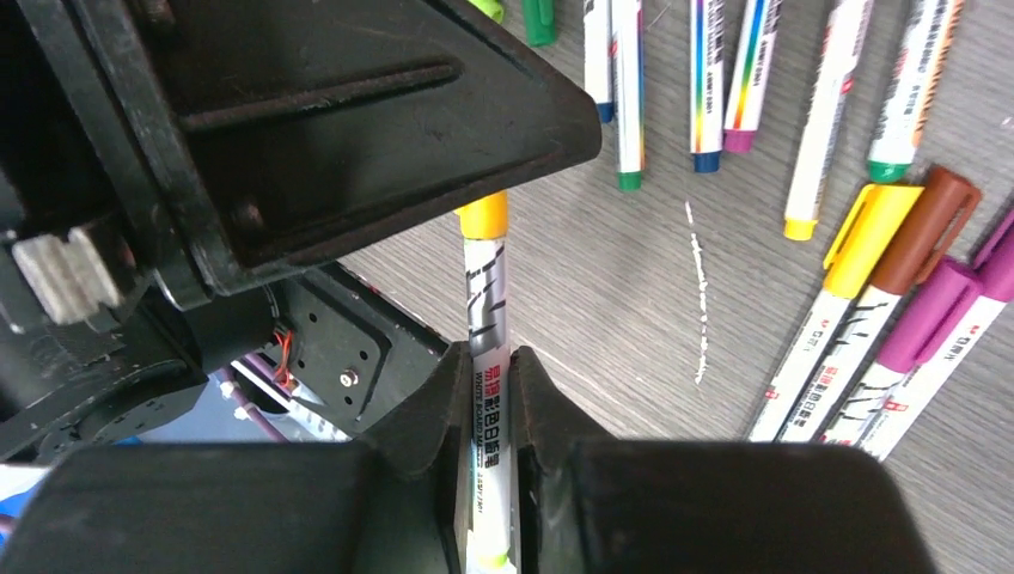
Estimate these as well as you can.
How long is the purple cap at (952, 287), as best you can tell? about 4.0 centimetres
So how long's the yellow cap at (885, 202)? about 3.9 centimetres
Based on this photo, what's the distance between the green cap at (543, 30) and the yellow cap at (885, 202)? about 13.2 centimetres
Tell me the distance from the viewpoint to the purple cap at (952, 287). about 16.5 centimetres
